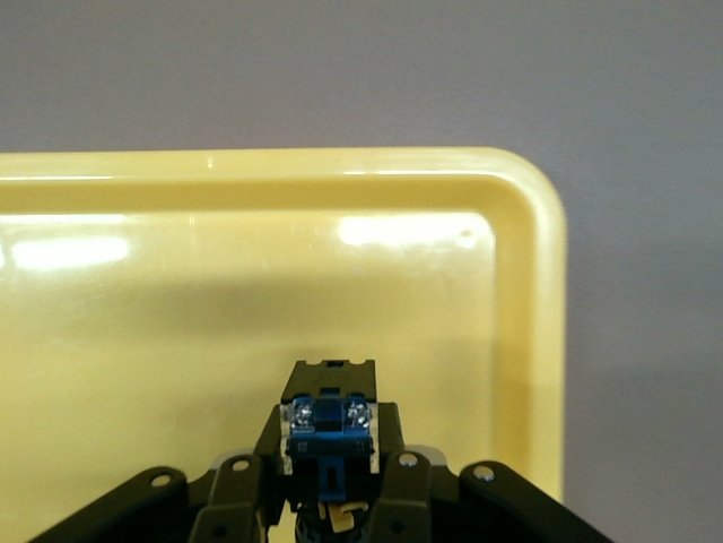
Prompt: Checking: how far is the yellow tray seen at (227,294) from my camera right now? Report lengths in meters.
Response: about 0.22 meters

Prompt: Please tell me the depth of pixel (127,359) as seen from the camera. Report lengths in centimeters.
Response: about 23 centimeters

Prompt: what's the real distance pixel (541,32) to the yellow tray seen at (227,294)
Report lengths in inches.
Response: about 8 inches

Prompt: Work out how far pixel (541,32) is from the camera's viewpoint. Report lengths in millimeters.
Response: about 214 millimeters

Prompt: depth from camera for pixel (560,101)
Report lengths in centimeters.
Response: about 22 centimeters

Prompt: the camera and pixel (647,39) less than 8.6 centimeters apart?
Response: no

